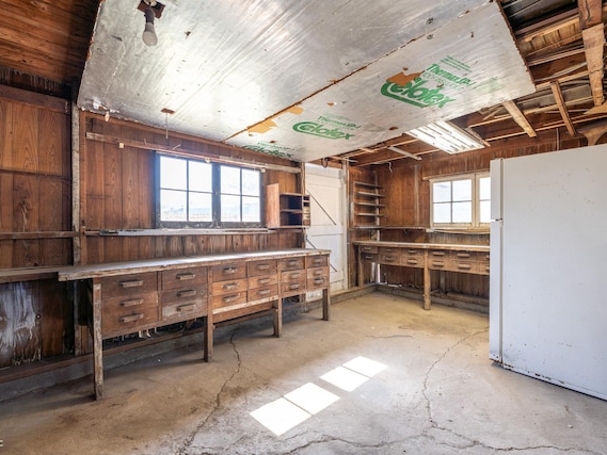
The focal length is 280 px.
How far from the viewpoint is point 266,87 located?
6.70 feet

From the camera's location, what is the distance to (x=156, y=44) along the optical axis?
4.87 feet

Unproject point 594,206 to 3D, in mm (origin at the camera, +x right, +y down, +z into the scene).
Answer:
(2103, -154, 2091)

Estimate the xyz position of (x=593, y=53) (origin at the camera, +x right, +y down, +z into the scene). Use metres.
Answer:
(1.84, -1.11, 1.84)

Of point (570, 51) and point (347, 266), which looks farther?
point (347, 266)

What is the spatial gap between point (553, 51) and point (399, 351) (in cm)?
267

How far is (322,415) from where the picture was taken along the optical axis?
1.87 metres

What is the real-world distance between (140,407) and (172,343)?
0.92m

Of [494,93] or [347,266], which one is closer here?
[494,93]

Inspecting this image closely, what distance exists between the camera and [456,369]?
248 cm

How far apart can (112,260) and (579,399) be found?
3.91 metres

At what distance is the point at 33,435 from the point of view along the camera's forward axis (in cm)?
163

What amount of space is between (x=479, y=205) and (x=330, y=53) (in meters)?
3.92

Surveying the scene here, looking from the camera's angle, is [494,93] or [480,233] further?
[480,233]

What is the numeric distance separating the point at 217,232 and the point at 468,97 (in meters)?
2.74

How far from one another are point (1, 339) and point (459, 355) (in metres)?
3.90

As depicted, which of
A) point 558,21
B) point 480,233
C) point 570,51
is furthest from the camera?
point 480,233

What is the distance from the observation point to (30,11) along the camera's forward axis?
1567 mm

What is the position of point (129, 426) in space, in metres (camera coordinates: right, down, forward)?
(-1.09, 1.25, 1.72)

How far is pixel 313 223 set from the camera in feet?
15.0

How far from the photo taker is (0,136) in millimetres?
2099

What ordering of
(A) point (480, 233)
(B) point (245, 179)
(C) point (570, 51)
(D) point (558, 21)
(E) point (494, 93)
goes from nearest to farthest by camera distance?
(D) point (558, 21)
(C) point (570, 51)
(E) point (494, 93)
(B) point (245, 179)
(A) point (480, 233)

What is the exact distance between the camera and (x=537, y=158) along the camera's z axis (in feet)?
7.67
